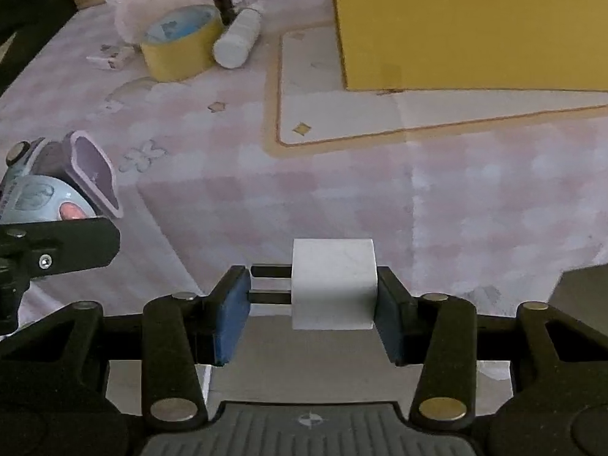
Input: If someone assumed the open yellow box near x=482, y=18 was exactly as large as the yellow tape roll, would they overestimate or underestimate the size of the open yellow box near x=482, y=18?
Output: underestimate
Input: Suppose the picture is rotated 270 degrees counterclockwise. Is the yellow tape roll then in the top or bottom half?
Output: top
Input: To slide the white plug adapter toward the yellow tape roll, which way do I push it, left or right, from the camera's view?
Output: left
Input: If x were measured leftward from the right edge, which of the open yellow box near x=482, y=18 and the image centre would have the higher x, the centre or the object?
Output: the centre
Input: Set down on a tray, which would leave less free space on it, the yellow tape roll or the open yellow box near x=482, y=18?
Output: the open yellow box
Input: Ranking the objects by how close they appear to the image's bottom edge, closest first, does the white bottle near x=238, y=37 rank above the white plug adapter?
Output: no
